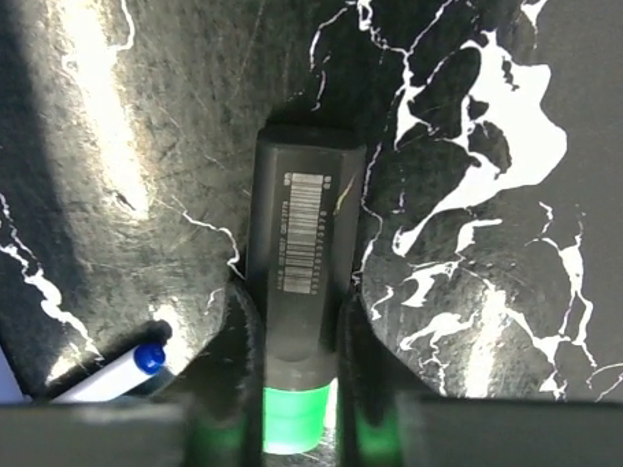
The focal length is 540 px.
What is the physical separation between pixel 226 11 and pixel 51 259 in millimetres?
83

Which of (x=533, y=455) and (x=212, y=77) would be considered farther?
(x=212, y=77)

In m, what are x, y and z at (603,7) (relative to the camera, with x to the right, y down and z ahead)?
(0.058, -0.045, 0.106)

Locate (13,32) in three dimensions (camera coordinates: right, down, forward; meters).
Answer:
(-0.061, -0.041, 0.109)

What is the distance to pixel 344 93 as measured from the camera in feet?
0.38

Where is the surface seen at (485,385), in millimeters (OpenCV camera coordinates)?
(57, 50, 175)

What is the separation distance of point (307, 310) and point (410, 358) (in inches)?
2.13

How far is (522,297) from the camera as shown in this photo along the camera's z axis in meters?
0.15

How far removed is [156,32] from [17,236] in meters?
0.07

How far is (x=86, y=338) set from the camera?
163mm

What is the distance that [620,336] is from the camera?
16.1 centimetres

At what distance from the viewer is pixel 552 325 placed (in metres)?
0.16

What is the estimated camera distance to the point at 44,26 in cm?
10.8

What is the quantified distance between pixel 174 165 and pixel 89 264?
0.04 m

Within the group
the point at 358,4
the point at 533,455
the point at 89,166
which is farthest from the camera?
the point at 89,166

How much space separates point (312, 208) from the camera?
119 millimetres

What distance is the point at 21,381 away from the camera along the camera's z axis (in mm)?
175

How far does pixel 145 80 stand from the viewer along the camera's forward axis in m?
0.12

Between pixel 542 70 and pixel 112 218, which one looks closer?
pixel 542 70

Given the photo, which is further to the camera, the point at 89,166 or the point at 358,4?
the point at 89,166

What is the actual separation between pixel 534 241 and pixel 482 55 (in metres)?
0.05

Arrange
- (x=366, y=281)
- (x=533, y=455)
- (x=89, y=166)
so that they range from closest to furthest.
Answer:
(x=533, y=455) → (x=89, y=166) → (x=366, y=281)

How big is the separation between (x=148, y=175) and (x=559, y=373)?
0.14 m
